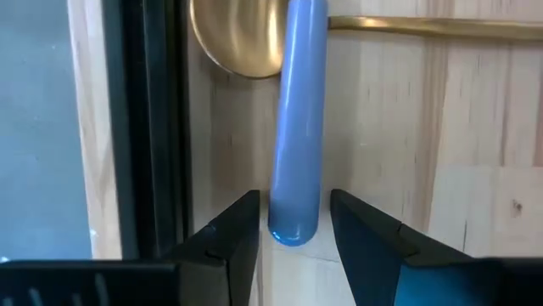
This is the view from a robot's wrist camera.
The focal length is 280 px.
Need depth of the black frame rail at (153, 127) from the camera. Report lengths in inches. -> Somewhere near 3.6 in.
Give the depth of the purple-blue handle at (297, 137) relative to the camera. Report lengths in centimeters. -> Roughly 8.6 cm from the viewpoint.
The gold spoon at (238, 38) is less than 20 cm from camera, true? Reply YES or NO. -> YES
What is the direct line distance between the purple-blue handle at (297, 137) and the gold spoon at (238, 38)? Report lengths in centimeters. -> Estimated: 3.8 cm.
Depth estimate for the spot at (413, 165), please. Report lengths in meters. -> The camera is 0.097 m from the spot at (413, 165).
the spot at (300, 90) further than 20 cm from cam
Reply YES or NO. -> NO
